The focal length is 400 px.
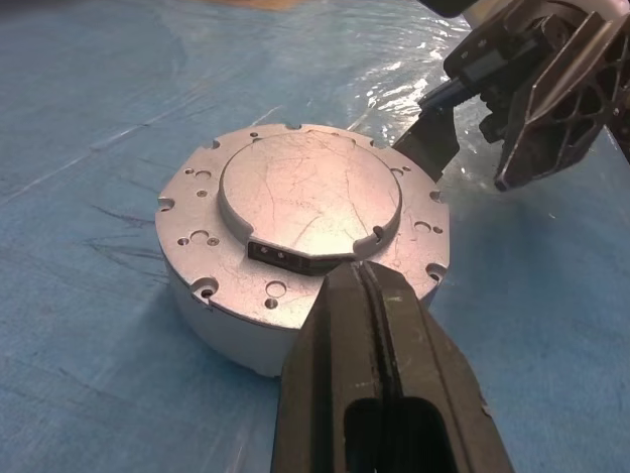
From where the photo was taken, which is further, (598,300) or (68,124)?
(68,124)

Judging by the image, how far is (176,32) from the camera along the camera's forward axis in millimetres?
392

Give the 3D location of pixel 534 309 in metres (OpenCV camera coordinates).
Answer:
(0.087, 0.029, 0.154)

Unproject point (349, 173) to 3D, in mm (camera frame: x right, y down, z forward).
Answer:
(12, -21, 132)

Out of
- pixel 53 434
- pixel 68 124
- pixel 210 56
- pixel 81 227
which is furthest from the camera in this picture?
pixel 210 56

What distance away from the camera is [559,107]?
114 mm

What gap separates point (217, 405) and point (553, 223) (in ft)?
0.580

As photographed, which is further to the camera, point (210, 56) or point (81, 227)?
point (210, 56)

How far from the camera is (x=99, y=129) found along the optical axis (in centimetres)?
23.6

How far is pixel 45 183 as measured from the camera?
193 millimetres

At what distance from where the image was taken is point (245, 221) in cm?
11.2

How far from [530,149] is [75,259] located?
0.539ft

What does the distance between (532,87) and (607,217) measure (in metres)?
0.124

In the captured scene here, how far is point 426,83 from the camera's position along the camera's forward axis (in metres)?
0.314

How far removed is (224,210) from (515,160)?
0.087 m

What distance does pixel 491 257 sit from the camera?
17.4 cm

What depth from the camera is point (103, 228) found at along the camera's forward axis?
0.168 meters

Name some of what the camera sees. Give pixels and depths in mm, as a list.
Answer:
- lid (309,192): 124 mm
